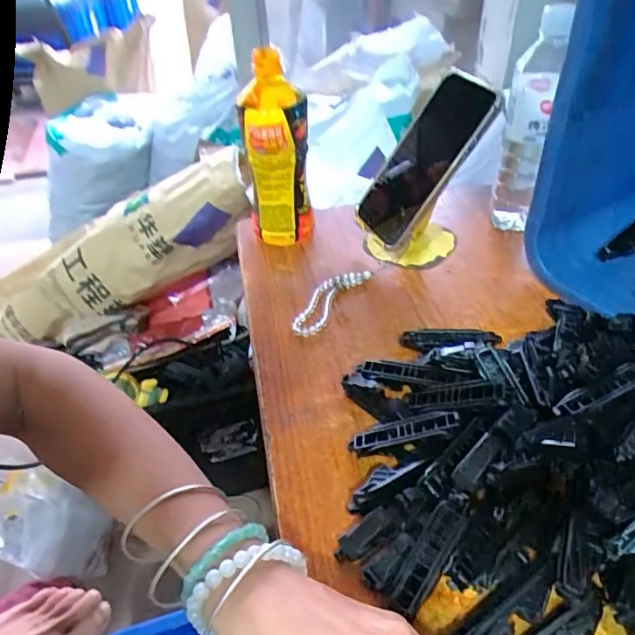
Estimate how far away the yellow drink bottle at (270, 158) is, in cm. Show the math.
Opposite edges: (268, 45), (278, 245)
Actual size ≈ 20.7 cm
Size in the image = sqrt((278 - 268)^2 + (245 - 45)^2) = 200 px
Focal length ≈ 510 px
Distance from the camera = focal length * actual size / size in the image = 510 * 20.7 / 200 = 52.8 cm
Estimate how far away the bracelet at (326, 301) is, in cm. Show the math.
Opposite edges: (356, 271), (296, 335)
Actual size ≈ 8.5 cm
Size in the image = sqrt((356 - 296)^2 + (335 - 271)^2) = 88 px
Distance from the camera = focal length * actual size / size in the image = 510 * 8.5 / 88 = 49.3 cm
